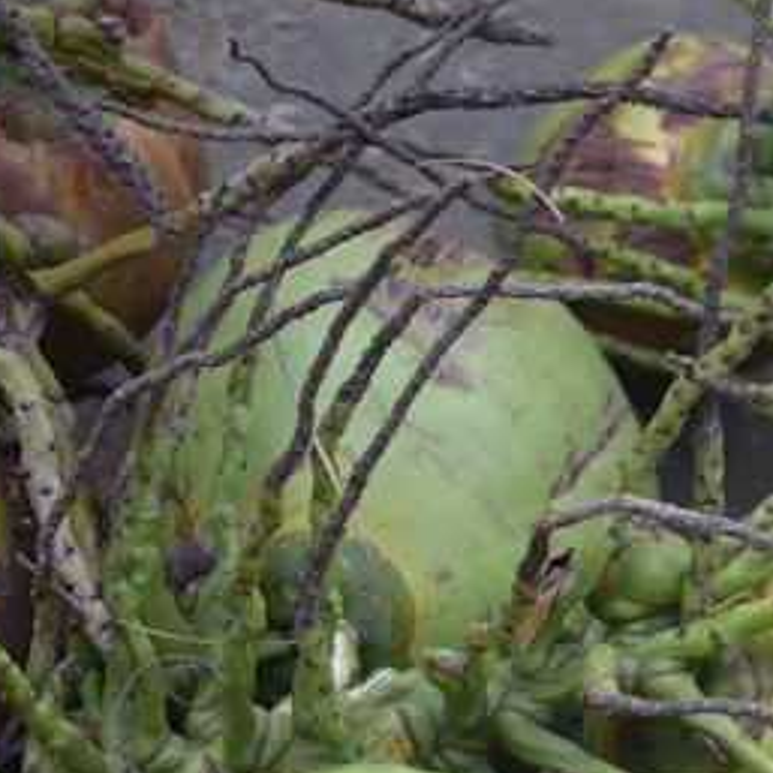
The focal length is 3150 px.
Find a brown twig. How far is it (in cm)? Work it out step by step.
Location: (458, 326)
Opposite edges: (296, 621), (669, 31)
Size in the image = sqrt((669 - 296)^2 + (621 - 31)^2) = 698 px
Physical size ≈ 22.7 cm
Distance = focal length * physical size / size in the image = 3150 * 22.7 / 698 = 102.4 cm
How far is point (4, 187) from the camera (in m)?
1.236
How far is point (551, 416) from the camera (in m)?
1.199
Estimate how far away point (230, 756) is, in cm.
106.7
